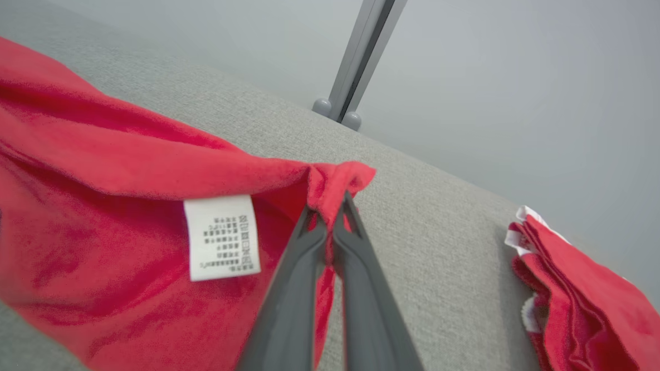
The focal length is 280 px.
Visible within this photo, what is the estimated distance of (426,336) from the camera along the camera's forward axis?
0.150 m

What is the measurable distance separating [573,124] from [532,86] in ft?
0.357

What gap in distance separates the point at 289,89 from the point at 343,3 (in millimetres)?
202

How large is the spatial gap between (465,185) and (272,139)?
21.7 cm

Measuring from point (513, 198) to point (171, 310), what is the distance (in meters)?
0.671

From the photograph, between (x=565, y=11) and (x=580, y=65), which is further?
(x=580, y=65)

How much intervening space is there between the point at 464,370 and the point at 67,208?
214 mm

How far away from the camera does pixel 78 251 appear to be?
0.378 ft

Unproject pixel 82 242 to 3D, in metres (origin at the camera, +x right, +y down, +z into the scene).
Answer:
(-0.109, 0.025, 0.118)

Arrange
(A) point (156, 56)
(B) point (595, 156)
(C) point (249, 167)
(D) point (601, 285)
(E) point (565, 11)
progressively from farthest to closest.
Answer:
(B) point (595, 156) > (E) point (565, 11) > (A) point (156, 56) > (D) point (601, 285) > (C) point (249, 167)

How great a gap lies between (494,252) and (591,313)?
0.084 m

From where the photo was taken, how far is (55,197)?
124 mm

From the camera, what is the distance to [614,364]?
120 mm

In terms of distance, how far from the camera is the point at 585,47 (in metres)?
0.400

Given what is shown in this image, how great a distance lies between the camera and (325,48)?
52.0 cm

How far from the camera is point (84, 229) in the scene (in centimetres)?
12.2

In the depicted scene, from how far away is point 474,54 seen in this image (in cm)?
45.1

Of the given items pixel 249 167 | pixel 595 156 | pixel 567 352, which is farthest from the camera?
pixel 595 156

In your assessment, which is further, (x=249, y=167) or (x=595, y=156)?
(x=595, y=156)

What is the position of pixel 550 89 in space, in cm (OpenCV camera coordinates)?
(37.6, -16.5, 44.9)

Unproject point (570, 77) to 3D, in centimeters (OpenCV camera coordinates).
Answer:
(39.8, -17.9, 43.0)

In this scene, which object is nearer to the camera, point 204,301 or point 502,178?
point 204,301

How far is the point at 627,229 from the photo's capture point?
0.551 metres
